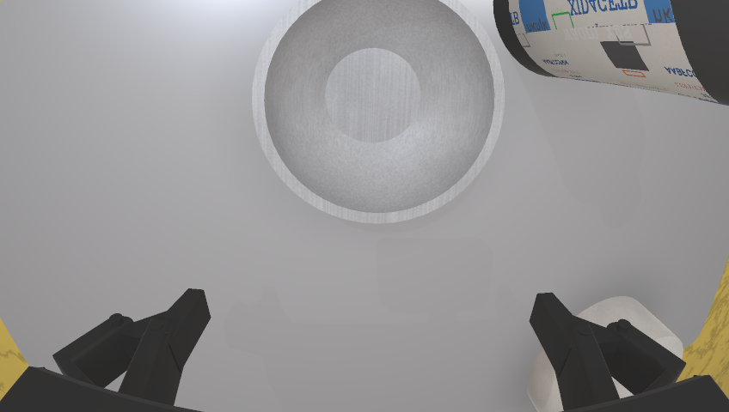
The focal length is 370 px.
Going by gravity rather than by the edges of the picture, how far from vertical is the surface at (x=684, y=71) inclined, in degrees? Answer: 0 degrees
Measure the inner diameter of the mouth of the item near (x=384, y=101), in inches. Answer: 3.1 inches
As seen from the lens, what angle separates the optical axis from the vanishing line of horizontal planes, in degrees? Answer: 69 degrees
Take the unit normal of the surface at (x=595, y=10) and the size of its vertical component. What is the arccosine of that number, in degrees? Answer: 90 degrees
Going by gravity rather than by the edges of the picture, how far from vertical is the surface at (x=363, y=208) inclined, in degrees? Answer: 9 degrees
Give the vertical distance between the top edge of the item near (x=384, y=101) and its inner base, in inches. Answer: 1.1 inches
